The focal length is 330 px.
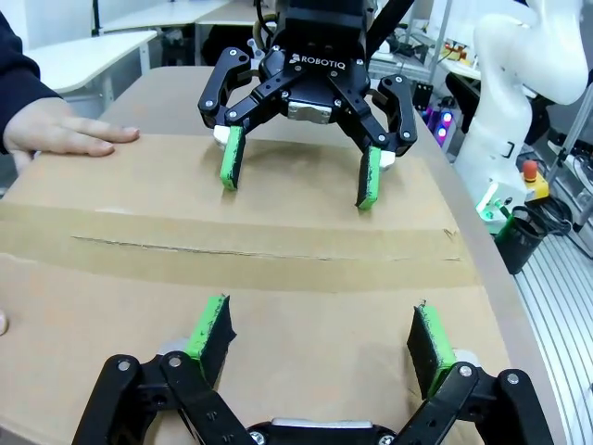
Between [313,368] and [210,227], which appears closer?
[313,368]

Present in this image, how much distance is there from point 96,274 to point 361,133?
0.183 metres

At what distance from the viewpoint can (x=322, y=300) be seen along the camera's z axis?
0.549 feet

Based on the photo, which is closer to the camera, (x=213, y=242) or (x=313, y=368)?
(x=313, y=368)

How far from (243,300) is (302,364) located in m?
0.046

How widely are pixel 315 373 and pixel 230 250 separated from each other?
0.086m

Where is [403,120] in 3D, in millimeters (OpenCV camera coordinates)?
(64, -76, 197)

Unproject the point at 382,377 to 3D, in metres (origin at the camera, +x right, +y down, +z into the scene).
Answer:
(0.035, 0.061, 0.136)

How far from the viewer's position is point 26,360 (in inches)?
4.82

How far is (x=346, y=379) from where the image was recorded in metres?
0.135

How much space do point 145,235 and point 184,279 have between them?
0.147 feet

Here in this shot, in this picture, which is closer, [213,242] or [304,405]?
[304,405]

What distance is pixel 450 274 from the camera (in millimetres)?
183

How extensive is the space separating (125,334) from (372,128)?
0.181 meters

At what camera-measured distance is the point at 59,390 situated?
0.118m

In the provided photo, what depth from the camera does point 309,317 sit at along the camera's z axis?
6.29 inches

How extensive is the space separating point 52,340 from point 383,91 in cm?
25.5

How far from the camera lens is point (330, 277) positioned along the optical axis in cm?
17.9

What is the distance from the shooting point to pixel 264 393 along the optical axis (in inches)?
5.05

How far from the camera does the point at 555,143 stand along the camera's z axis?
0.823 metres

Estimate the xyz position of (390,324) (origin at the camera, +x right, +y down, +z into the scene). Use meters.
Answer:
(0.043, 0.042, 0.158)
